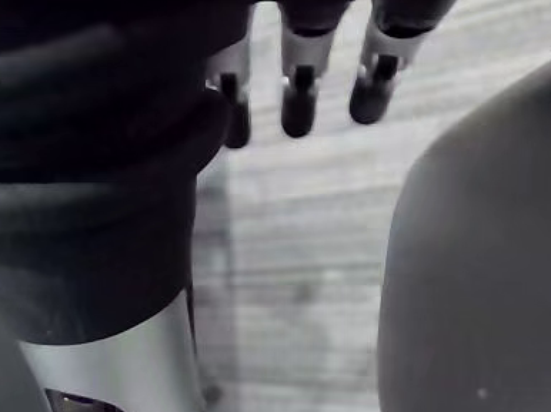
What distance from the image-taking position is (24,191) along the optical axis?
5.7 cm

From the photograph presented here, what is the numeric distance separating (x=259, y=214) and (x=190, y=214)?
597mm

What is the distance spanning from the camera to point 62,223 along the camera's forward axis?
60mm

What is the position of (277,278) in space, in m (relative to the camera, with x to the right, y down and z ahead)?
(0.003, 0.108, 0.652)

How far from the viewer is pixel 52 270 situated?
6.5cm

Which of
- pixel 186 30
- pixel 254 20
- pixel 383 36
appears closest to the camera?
pixel 186 30

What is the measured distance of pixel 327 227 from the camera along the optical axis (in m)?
0.627

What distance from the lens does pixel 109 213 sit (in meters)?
0.062

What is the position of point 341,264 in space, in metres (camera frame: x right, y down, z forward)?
(0.092, 0.081, 0.613)

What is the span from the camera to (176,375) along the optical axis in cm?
9.0

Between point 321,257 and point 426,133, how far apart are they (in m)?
0.223

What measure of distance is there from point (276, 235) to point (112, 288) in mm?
590

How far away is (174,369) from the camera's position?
0.089m

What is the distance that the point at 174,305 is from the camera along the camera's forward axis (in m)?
0.084

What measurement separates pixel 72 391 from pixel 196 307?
0.648m

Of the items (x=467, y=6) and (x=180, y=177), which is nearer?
(x=180, y=177)

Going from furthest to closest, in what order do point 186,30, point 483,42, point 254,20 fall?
1. point 254,20
2. point 483,42
3. point 186,30

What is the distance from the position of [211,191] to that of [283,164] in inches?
5.25

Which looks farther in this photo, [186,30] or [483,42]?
[483,42]

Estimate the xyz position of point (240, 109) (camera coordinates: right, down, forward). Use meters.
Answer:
(-0.013, -0.036, 0.158)

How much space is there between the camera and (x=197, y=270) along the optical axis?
712mm

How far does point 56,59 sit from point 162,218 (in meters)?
0.030
